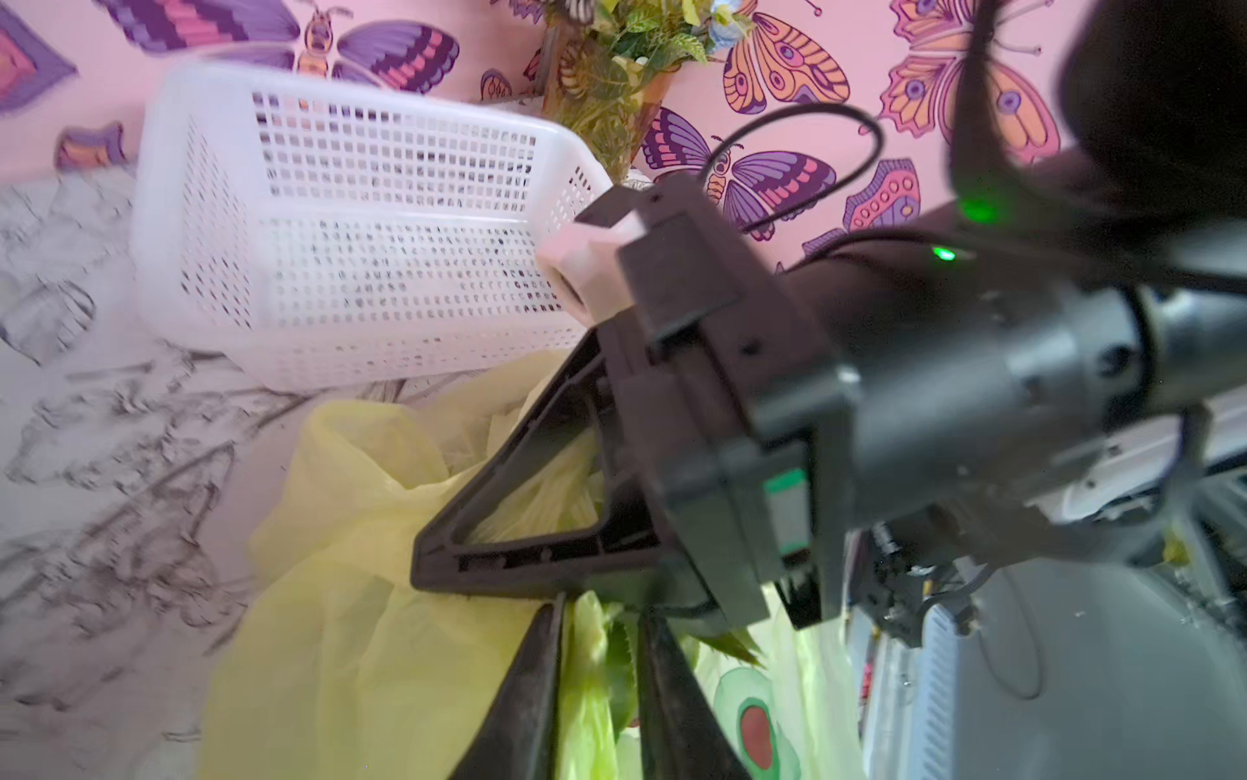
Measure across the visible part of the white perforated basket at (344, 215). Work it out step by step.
Actual size ~ 25.3 cm
Opposite edges: (336, 384), (388, 92)
Size in pixels = sqrt((388 - 336)**2 + (384 - 92)**2) = 297 px
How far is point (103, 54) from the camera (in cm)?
35.3
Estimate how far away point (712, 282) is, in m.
0.073
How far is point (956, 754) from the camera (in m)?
0.368
